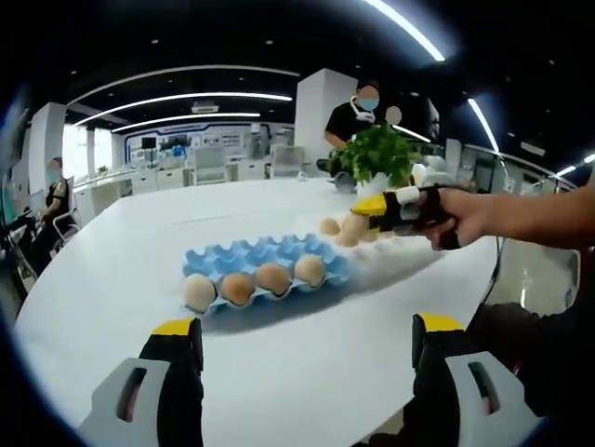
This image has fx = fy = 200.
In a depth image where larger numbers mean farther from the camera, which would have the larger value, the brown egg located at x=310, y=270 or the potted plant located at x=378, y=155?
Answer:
The potted plant
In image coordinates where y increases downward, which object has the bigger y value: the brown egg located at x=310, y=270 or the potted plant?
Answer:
The brown egg
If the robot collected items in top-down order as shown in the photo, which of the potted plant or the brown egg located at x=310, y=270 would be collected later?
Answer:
The brown egg
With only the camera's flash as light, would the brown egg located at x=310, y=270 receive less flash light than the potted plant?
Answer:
No
